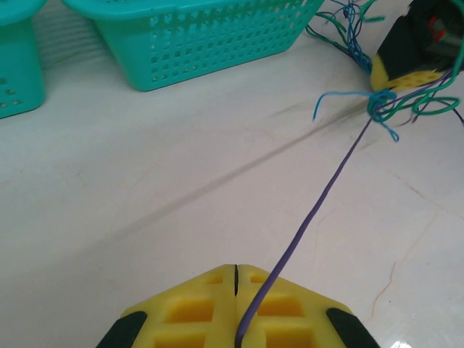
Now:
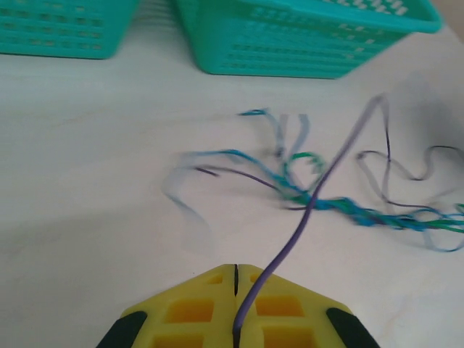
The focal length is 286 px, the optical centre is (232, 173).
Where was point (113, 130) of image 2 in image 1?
[54, 177]
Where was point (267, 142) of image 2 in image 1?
[217, 143]
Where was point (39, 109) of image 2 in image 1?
out of view
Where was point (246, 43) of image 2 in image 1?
[162, 53]
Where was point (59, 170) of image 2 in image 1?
[6, 232]
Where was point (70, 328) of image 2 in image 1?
out of view
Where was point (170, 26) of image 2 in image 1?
[98, 56]
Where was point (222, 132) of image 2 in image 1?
[167, 146]
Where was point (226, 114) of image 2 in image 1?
[169, 127]
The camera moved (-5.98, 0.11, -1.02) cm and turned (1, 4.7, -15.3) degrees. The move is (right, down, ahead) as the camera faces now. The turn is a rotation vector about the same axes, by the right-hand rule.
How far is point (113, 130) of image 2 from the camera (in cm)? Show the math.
In image 1: (54, 177)
Lens distortion: small
Corrected for the turn = (54, 177) rotated by (-1, -4.7, 15.3) degrees = (25, 129)
Disparity in x = 25 - 113 = -88 px
Pixels from centre = 25 - 232 = -207 px
Depth = (focal length × move right - pixels from centre × move ahead) / disparity = (286 × (-5.98) - (-207) × (-1.02)) / (-88) = (-1710.28 - 211.14) / (-88) = -1921.42 / (-88) = 21.8 cm
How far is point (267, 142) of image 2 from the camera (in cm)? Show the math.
In image 1: (217, 143)
Lens distortion: small
Corrected for the turn = (217, 143) rotated by (-1, -4.7, 15.3) degrees = (202, 142)
Disparity in x = 202 - 267 = -65 px
Pixels from centre = 202 - 232 = -30 px
Depth = (focal length × move right - pixels from centre × move ahead) / disparity = (286 × (-5.98) - (-30) × (-1.02)) / (-65) = (-1710.28 - 30.6) / (-65) = -1740.88 / (-65) = 26.8 cm
